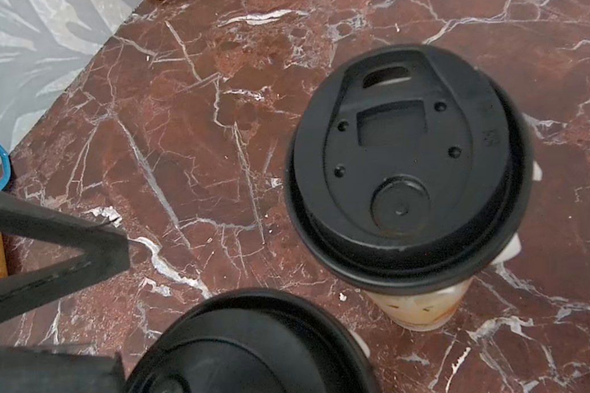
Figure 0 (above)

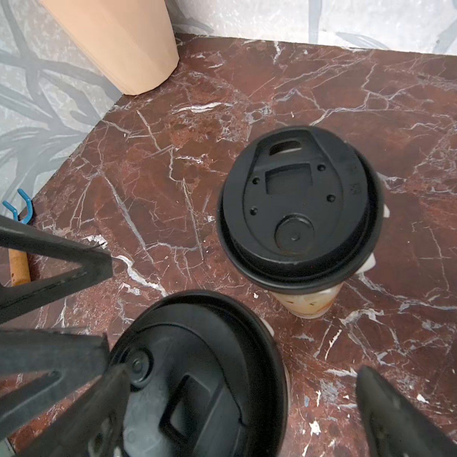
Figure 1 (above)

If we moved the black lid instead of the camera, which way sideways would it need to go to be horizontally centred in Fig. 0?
left
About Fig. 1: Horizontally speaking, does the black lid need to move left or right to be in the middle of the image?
left
